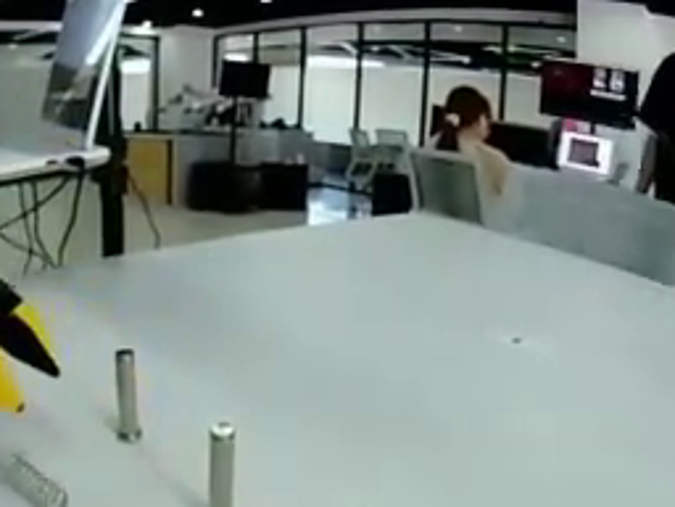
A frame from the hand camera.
delta depth pixel <547, 260> vs pixel <320, 392>?
[A] 95 centimetres
[B] 44 centimetres
[C] 30 centimetres
[D] 64 centimetres
D

Say which is more distant from the camera: pixel <138, 297> or pixel <325, 249>.
[A] pixel <325, 249>
[B] pixel <138, 297>
A

Checking: how far is pixel <402, 468> from pixel <320, 392>?
[A] 23 centimetres
[B] 11 centimetres
[C] 110 centimetres
[D] 50 centimetres
B

Could you tell me how far apart pixel <325, 249> and pixel <547, 260> really are?
[A] 16 centimetres
[B] 46 centimetres
[C] 28 centimetres
B

Which is farther away in this picture, pixel <402, 468> or pixel <381, 405>?
[A] pixel <402, 468>
[B] pixel <381, 405>
B

